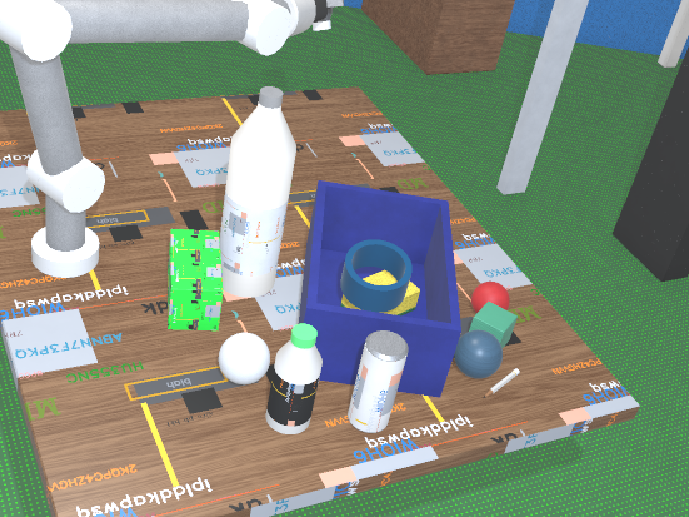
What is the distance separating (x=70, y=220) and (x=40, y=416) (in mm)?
293

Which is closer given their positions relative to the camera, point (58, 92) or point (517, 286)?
point (58, 92)

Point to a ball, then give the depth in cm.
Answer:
(244, 358), 124.6 cm

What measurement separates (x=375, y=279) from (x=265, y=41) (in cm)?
37.3

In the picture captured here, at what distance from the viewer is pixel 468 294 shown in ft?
4.996

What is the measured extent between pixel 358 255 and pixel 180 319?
0.871ft

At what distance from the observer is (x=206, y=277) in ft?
4.379

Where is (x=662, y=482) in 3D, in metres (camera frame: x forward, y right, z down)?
(2.201, 0.704, 0.496)

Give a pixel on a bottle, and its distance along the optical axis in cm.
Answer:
(256, 198), 132.4 cm

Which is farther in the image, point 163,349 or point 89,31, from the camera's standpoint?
point 163,349

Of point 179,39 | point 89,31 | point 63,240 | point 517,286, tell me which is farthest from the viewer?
point 517,286

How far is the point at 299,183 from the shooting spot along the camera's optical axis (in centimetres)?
169.0

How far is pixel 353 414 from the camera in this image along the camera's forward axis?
1.251 m

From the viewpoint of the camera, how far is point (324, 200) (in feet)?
4.735

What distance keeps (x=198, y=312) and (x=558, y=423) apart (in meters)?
0.507

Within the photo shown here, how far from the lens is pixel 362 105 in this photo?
6.396 ft

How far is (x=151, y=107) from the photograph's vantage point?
180.8 centimetres

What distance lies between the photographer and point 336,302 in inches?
57.07

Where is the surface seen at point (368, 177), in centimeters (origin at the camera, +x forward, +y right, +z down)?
(174.3, 4.2, -14.3)
